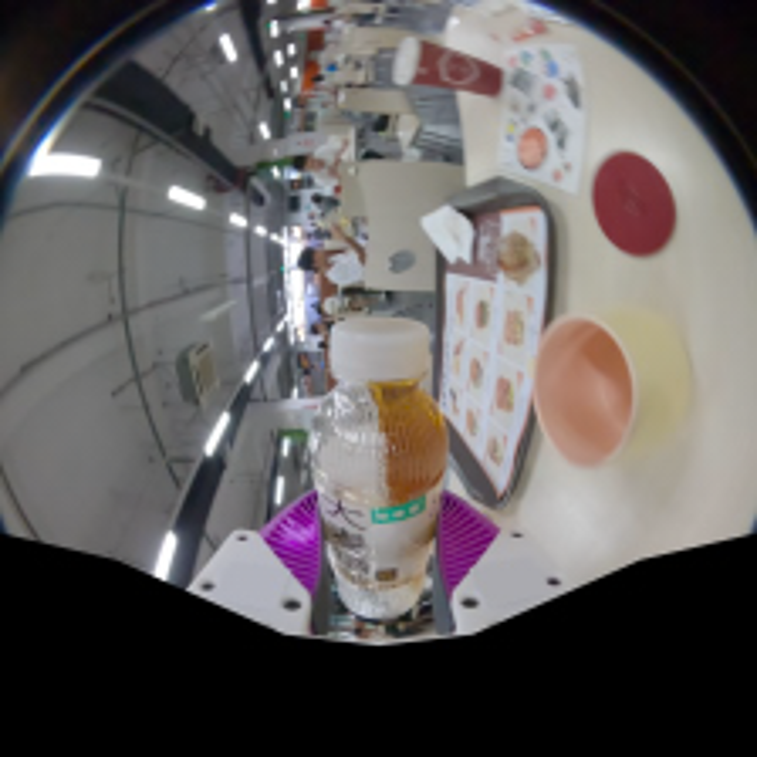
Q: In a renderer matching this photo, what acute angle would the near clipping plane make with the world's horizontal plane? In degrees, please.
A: 81
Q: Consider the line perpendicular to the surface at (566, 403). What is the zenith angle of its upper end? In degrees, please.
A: 90
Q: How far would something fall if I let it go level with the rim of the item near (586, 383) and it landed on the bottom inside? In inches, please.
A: 3.1
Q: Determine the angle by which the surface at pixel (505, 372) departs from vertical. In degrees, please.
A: 89
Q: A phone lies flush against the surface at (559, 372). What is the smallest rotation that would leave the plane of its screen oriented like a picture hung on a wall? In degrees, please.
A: 1
